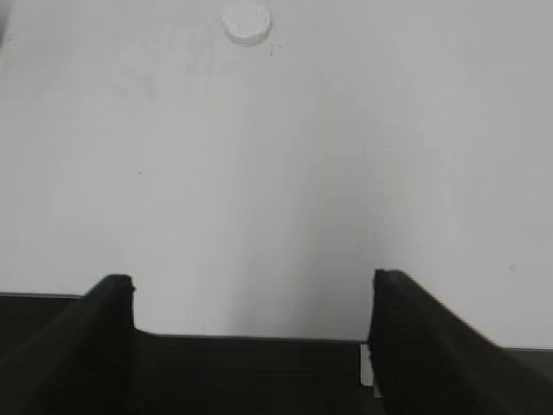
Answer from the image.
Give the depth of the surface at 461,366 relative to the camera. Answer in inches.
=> 3in
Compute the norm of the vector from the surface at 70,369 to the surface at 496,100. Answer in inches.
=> 16in
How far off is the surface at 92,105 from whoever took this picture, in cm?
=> 41cm
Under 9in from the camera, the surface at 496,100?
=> no
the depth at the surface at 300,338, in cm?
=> 34cm
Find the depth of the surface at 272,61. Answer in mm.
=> 423mm
